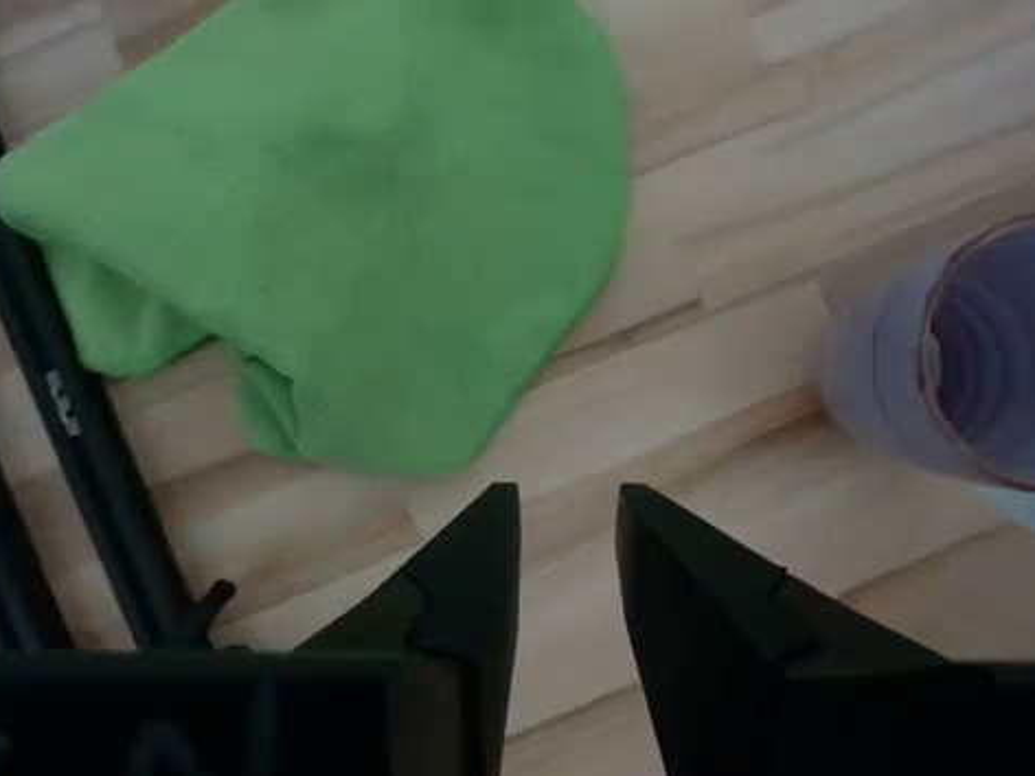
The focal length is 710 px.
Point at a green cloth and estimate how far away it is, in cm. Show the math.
Location: (325, 196)
Opposite edges: (33, 237), (621, 237)
Size in the image = 621 − 33 = 588 px
True size ≈ 23.4 cm
Distance = focal length × true size / size in the image = 710 × 23.4 / 588 = 28.3 cm
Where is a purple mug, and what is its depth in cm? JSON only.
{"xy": [1009, 360], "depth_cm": 27.4}
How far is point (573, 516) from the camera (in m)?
0.31
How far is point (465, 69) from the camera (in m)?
0.31
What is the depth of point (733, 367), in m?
0.32
